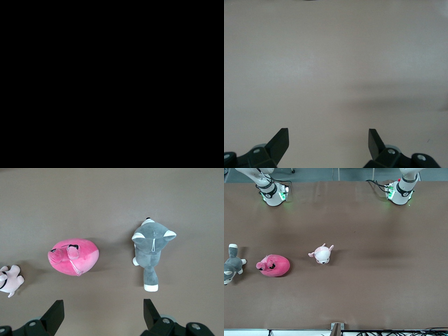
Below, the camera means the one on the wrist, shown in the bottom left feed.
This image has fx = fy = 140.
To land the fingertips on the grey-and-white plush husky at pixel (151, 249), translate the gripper 14.3 cm right, 3.6 cm up and 29.6 cm forward.
